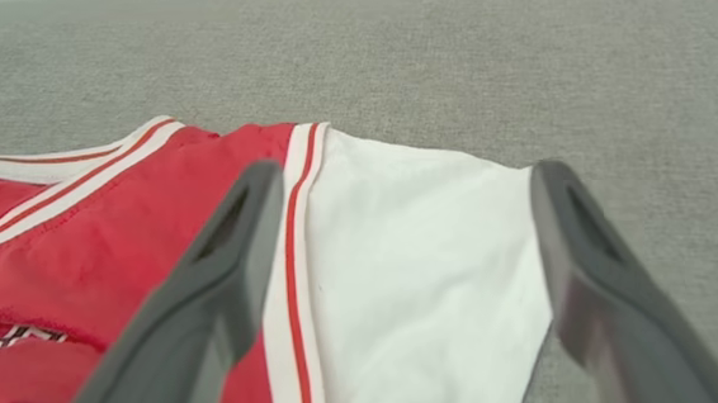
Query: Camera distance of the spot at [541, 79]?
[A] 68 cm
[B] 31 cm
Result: B
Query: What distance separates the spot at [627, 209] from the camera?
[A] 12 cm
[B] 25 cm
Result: B
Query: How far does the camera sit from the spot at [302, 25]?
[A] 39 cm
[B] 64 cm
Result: A
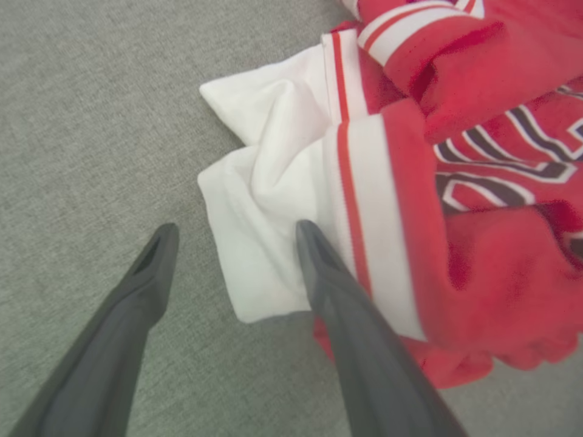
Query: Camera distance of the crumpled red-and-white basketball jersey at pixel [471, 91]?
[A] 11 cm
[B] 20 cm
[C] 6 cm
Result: A
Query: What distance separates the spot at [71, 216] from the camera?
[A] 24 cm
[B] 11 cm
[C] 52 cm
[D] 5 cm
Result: B
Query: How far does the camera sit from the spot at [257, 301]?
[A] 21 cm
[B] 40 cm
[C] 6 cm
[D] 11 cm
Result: D
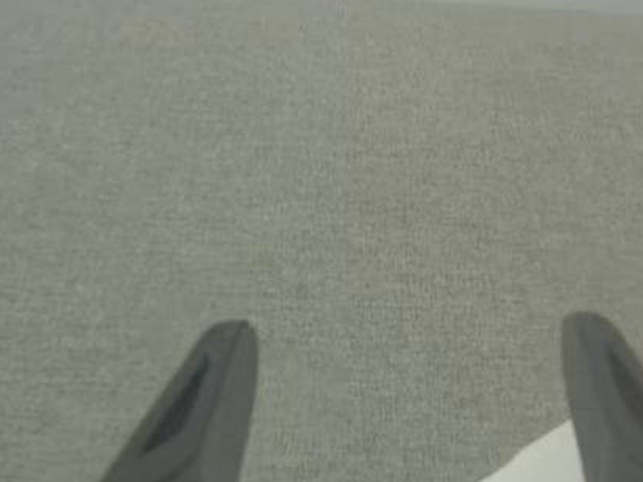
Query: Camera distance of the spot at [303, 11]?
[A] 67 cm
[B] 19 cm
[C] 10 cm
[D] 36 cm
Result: D
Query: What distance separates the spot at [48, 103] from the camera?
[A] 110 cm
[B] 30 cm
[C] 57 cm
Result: B
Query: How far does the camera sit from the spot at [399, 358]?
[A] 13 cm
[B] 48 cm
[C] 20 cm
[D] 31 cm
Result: C
